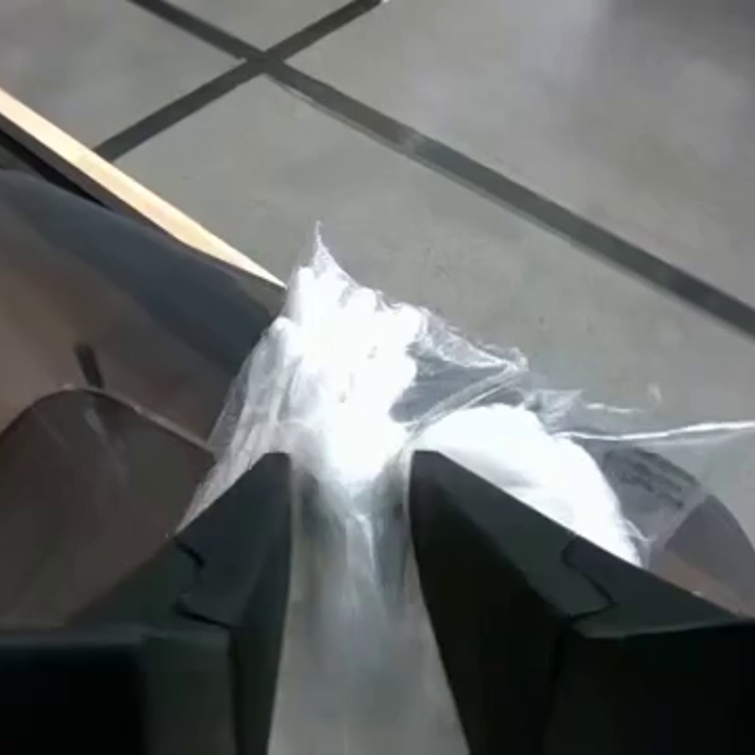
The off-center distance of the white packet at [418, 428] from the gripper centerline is one centimetre right.
